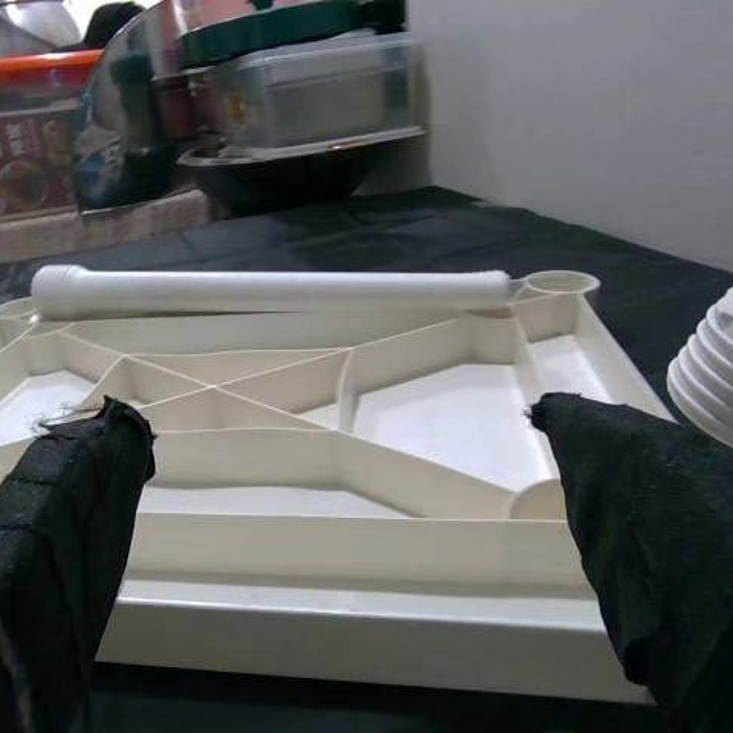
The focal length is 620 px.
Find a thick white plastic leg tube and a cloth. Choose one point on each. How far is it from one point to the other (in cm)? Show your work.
Thick white plastic leg tube: pixel (67, 290), depth ≈ 49.0 cm
Cloth: pixel (678, 519), depth ≈ 7.0 cm
Gap in the image plane ≈ 24.4 cm
Depth gap = 49.0 - 7.0 = 42.0 cm
Straight-line distance = √(gap in the image plane² + depth gap²) = √(24.4² + 42.0²) = 48.6 cm
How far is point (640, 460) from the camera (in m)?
0.078
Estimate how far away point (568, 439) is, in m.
0.095
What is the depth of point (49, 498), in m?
0.070
